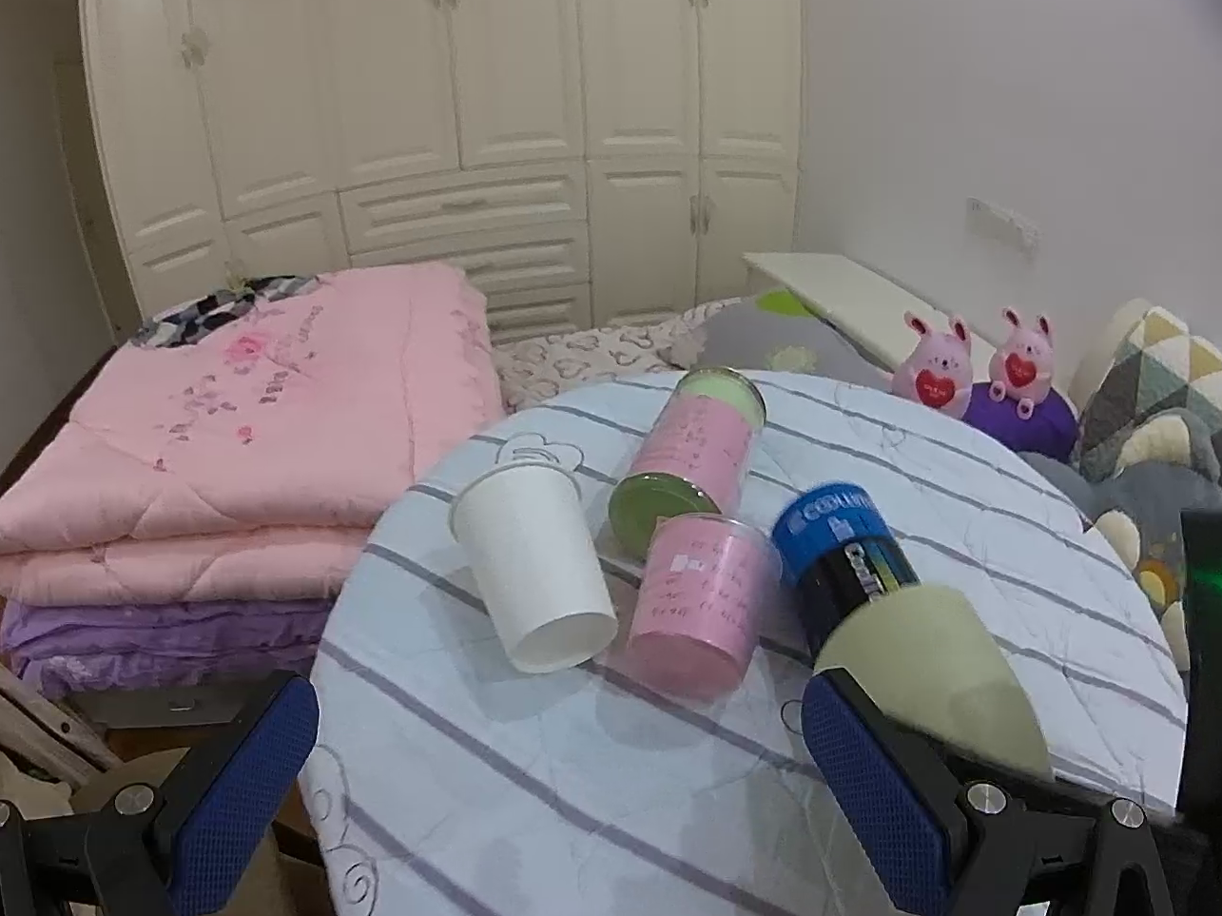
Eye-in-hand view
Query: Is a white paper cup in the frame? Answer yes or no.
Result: Yes
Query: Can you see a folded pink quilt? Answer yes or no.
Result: Yes
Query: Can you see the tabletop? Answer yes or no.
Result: Yes
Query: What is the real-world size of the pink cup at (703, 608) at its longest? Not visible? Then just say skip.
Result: The length of the pink cup at (703, 608) is about 87 millimeters.
